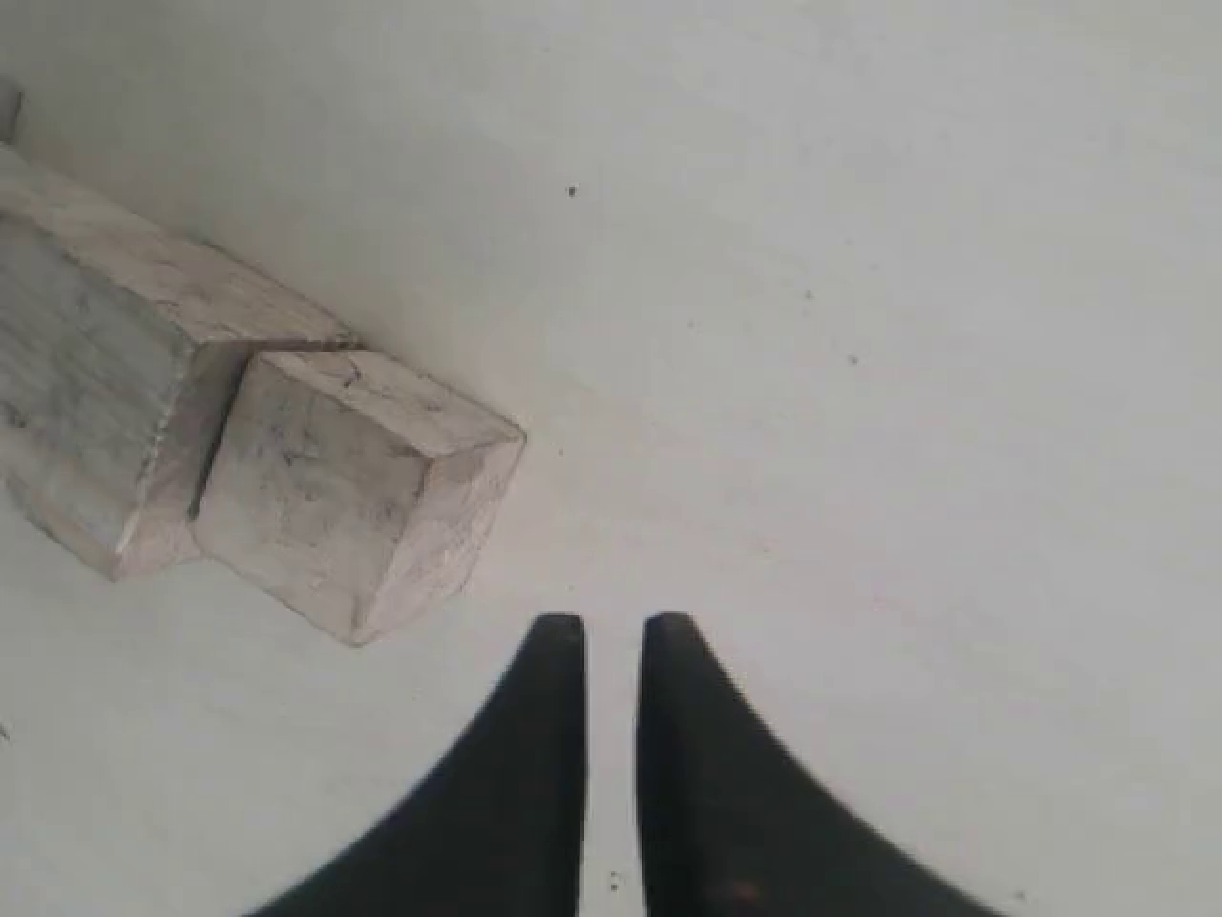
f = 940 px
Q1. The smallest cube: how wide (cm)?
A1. 5.5

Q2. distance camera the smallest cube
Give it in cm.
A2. 16.2

